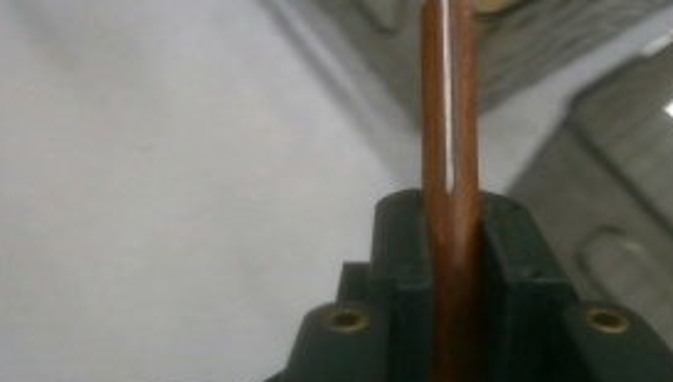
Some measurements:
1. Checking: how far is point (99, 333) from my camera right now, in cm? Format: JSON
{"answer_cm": 19.3}
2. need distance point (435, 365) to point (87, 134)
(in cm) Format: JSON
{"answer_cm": 19.0}
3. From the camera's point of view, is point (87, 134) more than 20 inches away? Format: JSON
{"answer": false}
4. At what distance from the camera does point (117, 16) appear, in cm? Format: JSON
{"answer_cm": 25.2}
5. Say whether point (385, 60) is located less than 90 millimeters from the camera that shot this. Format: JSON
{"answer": false}
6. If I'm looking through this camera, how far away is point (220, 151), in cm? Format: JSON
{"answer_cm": 22.5}
